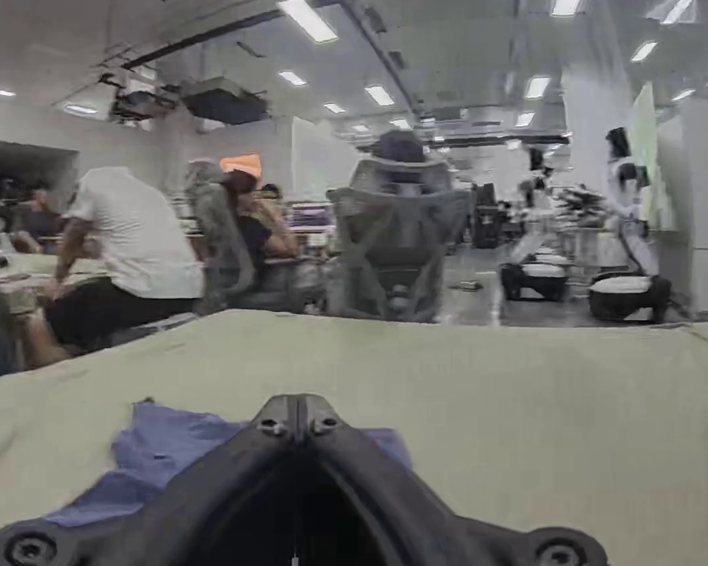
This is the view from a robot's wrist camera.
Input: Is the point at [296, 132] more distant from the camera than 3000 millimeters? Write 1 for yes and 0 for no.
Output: 1
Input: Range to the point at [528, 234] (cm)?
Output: 375.8 centimeters
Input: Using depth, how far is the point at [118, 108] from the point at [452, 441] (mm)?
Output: 7846 millimeters
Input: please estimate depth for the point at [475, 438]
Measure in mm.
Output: 538 millimeters
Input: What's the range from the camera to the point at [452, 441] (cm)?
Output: 53.3 centimeters
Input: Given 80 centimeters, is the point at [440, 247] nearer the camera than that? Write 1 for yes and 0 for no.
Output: 0
